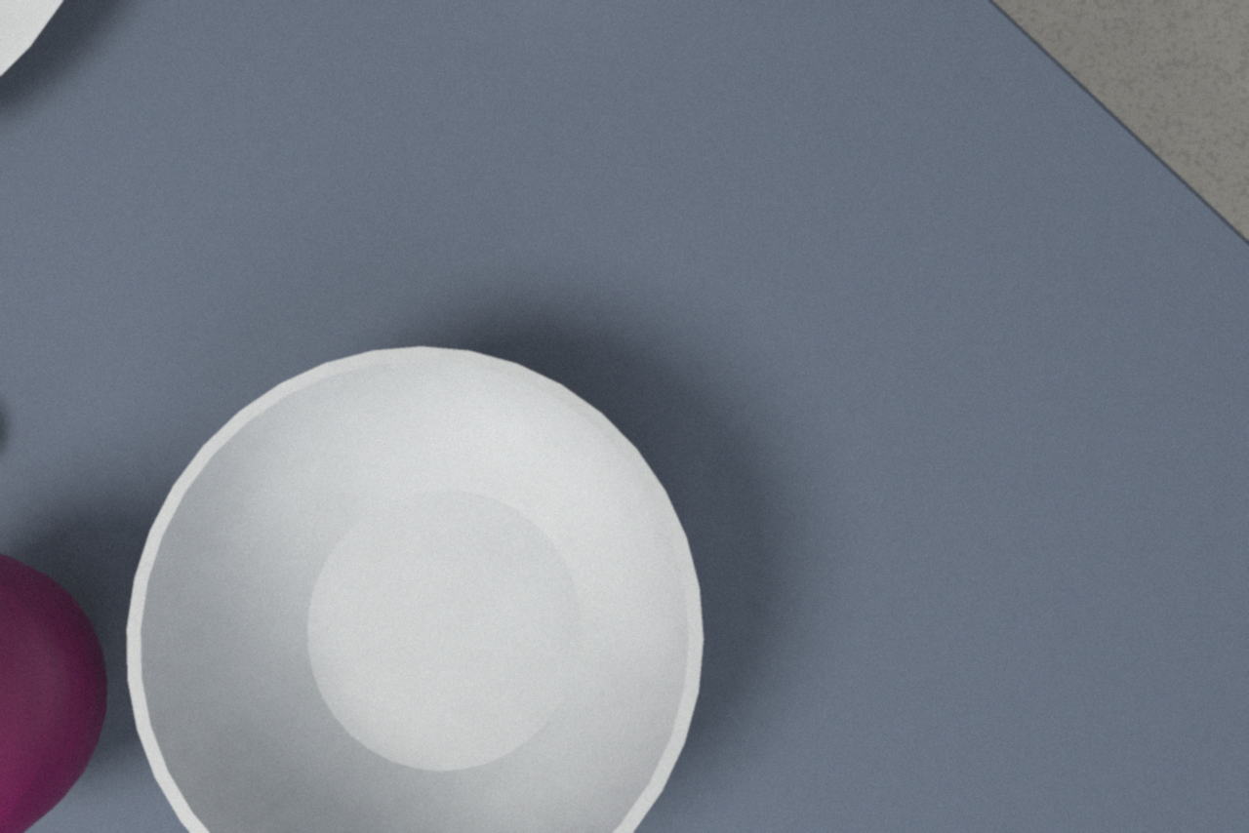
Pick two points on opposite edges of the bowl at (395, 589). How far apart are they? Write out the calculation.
True span ≈ 12.1 cm
Opposite edges: (133, 589), (699, 589)
Apparent span = 699 − 133 = 566 px
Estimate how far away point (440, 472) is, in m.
0.296
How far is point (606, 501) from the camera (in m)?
0.282
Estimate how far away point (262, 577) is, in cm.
29.1
